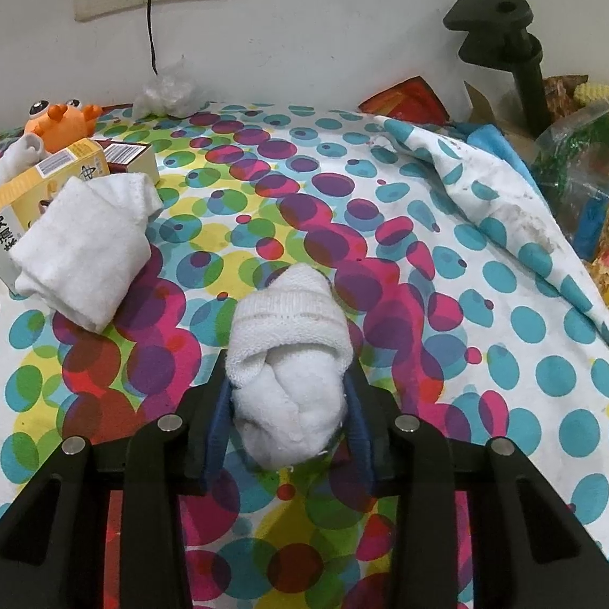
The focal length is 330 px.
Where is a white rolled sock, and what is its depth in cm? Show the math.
Location: (291, 367)
Opposite edges: (227, 377), (354, 354)
Apparent size = √((354 - 227)² + (377 - 354)²) = 129 px
Real size ≈ 4.2 cm
Depth = focal length × real size / apparent size = 330 × 4.2 / 129 = 10.7 cm
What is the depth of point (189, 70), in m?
0.25
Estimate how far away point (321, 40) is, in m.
0.26
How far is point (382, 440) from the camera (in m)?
0.07
